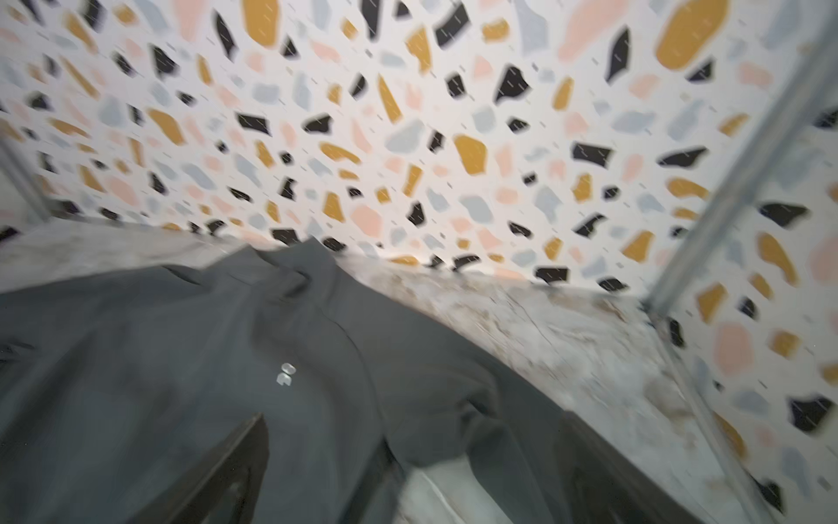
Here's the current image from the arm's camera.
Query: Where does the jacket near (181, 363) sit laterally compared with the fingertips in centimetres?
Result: left 27.5
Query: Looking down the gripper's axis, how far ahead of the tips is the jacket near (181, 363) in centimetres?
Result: 20.4
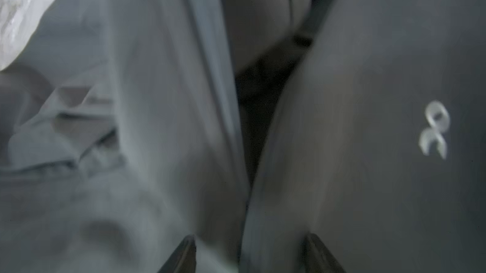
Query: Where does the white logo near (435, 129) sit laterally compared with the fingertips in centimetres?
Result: right 9.2
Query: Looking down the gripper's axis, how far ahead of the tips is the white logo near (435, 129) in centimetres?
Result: 2.8
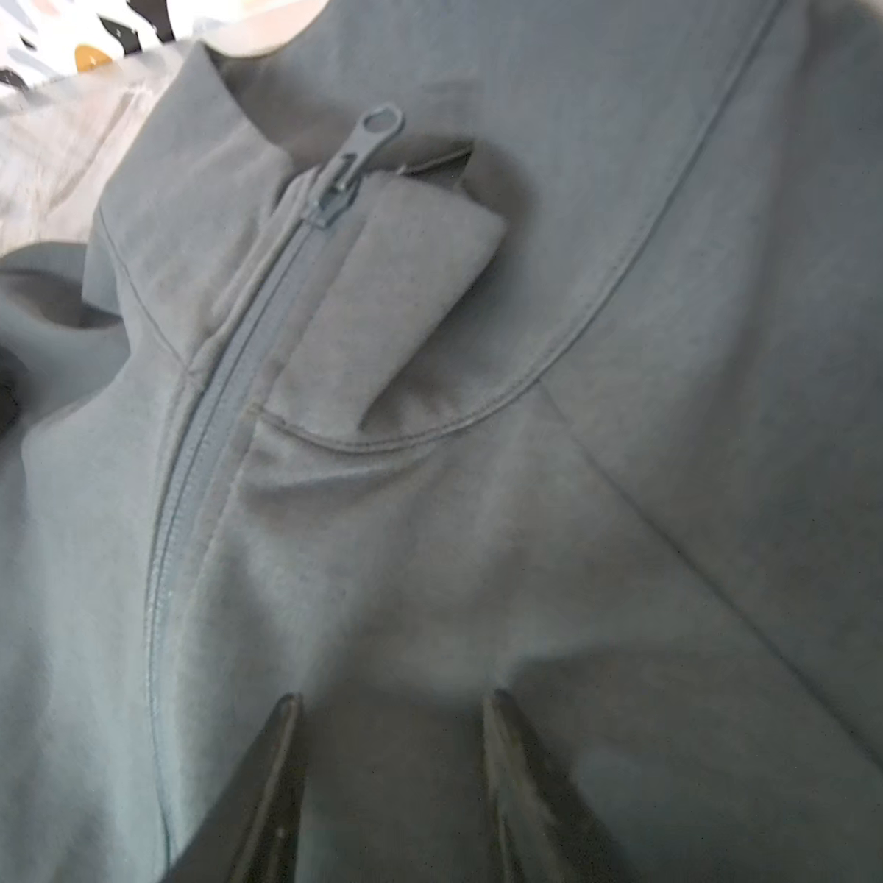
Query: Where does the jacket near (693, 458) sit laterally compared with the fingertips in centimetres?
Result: right 5.0
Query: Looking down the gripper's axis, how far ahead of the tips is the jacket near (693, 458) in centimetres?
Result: 0.8
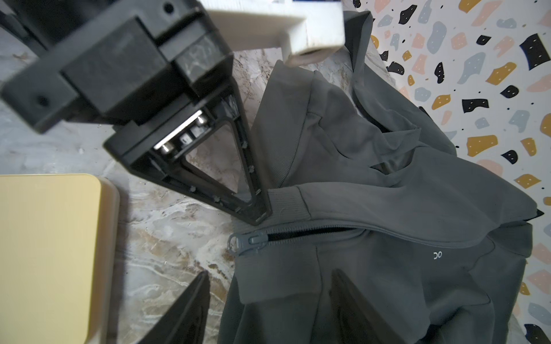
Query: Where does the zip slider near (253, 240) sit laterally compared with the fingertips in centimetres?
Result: left 1.0
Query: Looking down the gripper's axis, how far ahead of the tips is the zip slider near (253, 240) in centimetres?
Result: 3.0
